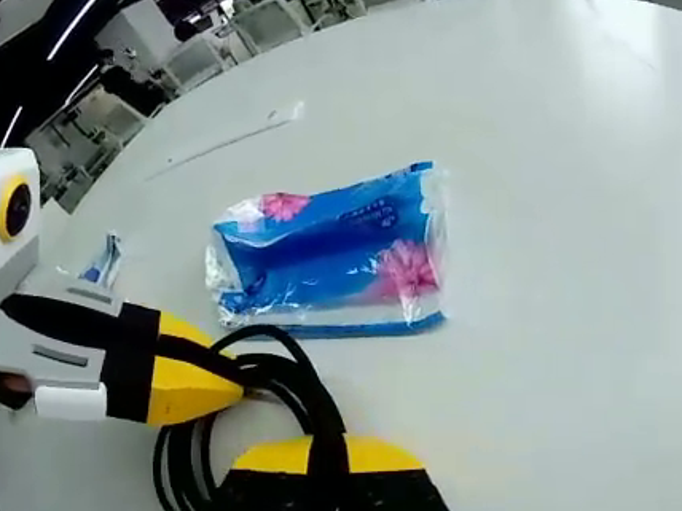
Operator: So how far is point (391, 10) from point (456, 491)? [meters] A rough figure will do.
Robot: 0.93 m
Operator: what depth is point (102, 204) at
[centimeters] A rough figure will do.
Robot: 56 cm
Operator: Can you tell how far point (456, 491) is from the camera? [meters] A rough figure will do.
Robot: 0.10 m
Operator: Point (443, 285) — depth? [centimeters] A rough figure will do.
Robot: 15 cm
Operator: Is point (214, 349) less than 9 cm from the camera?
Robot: No
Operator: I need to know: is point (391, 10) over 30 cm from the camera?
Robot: Yes
